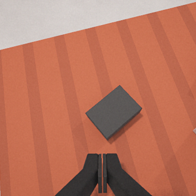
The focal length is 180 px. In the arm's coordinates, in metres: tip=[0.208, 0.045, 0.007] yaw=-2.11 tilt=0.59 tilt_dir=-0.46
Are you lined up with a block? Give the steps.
Block: pixel (113, 112)
Spot straight below the gripper: (104, 159)
Offset right in the picture: about 0.010 m
Offset up in the picture: about 0.041 m
Picture right, in the arm's axes = (cos(yaw), sin(yaw)) = (cos(-2.11), sin(-2.11)) = (-0.513, -0.858)
Picture up, in the arm's axes = (-sin(yaw), cos(yaw)) = (0.858, -0.513)
Move = offset right * picture right + offset up * picture up = 0.010 * (-0.513, -0.858) + 0.041 * (0.858, -0.513) = (0.030, -0.030) m
New position = tip + move = (0.208, 0.045) + (0.030, -0.030) = (0.238, 0.015) m
Length of the move = sqrt(0.030^2 + (-0.030)^2) = 0.042 m
Lined up (within 0.02 m)? 0.042 >= 0.02, so no
